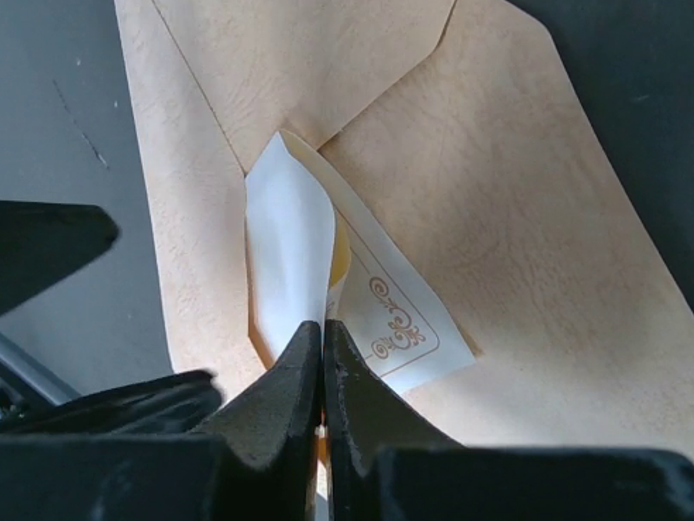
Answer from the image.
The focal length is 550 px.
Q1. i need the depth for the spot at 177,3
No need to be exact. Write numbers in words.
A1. fourteen centimetres

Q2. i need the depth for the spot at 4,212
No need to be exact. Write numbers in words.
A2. thirteen centimetres

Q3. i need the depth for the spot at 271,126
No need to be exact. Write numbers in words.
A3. fourteen centimetres

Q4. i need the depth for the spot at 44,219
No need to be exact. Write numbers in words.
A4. fourteen centimetres

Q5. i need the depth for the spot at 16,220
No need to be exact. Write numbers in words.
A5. fourteen centimetres

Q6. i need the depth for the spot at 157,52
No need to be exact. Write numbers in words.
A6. sixteen centimetres

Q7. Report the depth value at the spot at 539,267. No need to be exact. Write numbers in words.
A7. eleven centimetres

